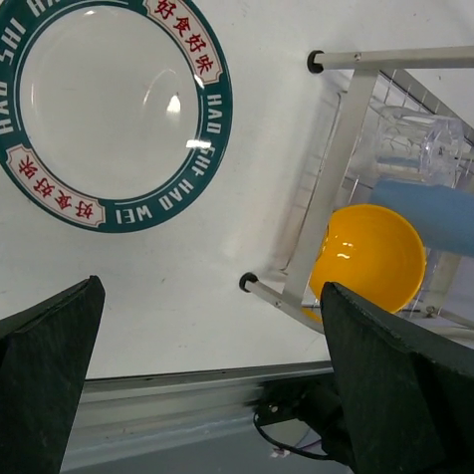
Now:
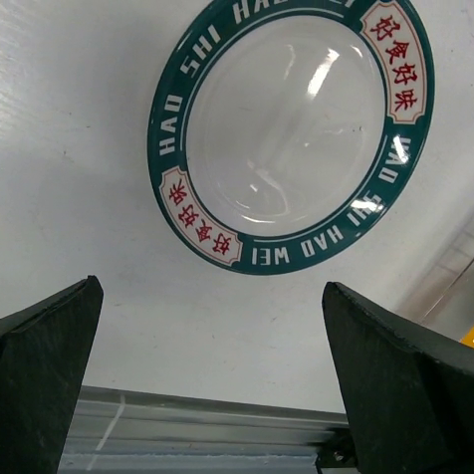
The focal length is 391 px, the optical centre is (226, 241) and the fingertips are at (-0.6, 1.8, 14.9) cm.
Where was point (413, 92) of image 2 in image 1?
[208, 56]
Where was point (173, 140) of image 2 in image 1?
[9, 121]
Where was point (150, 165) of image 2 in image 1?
out of view
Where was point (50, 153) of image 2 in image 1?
out of view
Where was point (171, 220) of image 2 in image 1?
[27, 192]
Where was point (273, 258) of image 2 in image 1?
[136, 216]
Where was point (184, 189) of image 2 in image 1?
[34, 165]
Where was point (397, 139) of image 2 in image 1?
[211, 97]
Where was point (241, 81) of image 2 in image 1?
[60, 65]
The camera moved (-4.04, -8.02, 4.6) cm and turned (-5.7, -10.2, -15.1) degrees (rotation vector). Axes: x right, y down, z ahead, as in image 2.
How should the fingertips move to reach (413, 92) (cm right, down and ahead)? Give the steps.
Match in image 1: (208, 56)
Lens distortion: small
Corrected for the turn = (208, 56) rotated by (5.7, 10.2, 15.1) degrees = (336, 13)
Parallax in y = 13 − 92 = -79 px
Pixels from centre = 13 − 241 = -228 px
Depth = (focal length × move down − pixels from centre × move ahead) / parallax = (391 × (-8.02) − (-228) × 4.6) / (-79) = (-3135.82 − (-1048.8)) / (-79) = -2087.02 / (-79) = 26.4 cm
Right of the camera ≈ 12.8 cm
Down from the camera ≈ -10.3 cm
Offset = (right, down, depth) − fingertips = (12.8, -10.3, 26.4) − (-0.6, 1.8, 14.9) = (13.4, -12.1, 11.5) cm
Would the fingertips close on that exact spot? no
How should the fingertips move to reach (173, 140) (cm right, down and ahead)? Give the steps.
Match in image 1: (9, 121)
Lens distortion: small
Corrected for the turn = (9, 121) rotated by (5.7, 10.2, 15.1) degrees = (126, 45)
Parallax in y = 45 − 140 = -95 px
Pixels from centre = 45 − 241 = -196 px
Depth = (focal length × move down − pixels from centre × move ahead) / parallax = (391 × (-8.02) − (-196) × 4.6) / (-95) = (-3135.82 − (-901.6)) / (-95) = -2234.22 / (-95) = 23.5 cm
Right of the camera = (x − centre x) × depth / focal length = (173 − 226) × 23.5 / 391 = -3.2 cm
Down from the camera = (y − centre y) × depth / focal length = (140 − 241) × 23.5 / 391 = -6.1 cm
Offset = (right, down, depth) − fingertips = (-3.2, -6.1, 23.5) − (-0.6, 1.8, 14.9) = (-2.6, -7.9, 8.6) cm
Would the fingertips close on that exact spot? no
